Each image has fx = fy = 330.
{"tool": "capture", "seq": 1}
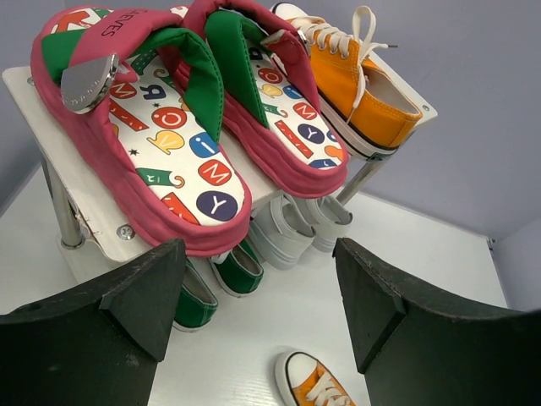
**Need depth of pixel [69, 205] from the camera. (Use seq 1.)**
39.5 cm

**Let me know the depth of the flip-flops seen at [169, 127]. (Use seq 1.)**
23.8 cm

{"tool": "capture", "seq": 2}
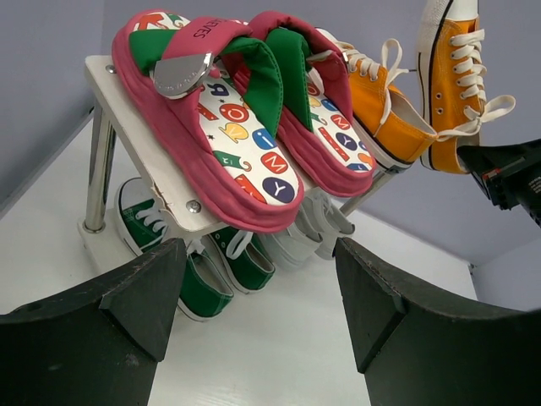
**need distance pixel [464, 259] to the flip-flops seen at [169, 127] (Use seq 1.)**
86.8 cm

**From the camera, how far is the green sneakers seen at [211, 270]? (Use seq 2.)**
48.7 cm

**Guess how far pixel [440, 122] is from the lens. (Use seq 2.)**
43.8 cm

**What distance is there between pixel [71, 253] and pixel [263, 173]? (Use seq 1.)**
34.3 cm

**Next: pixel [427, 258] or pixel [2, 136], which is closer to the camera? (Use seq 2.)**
pixel [2, 136]

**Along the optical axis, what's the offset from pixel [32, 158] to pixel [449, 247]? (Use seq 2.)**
41.3 cm

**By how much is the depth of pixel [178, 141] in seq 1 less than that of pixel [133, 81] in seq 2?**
3.6 cm

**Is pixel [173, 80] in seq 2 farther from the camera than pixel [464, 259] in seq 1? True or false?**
false

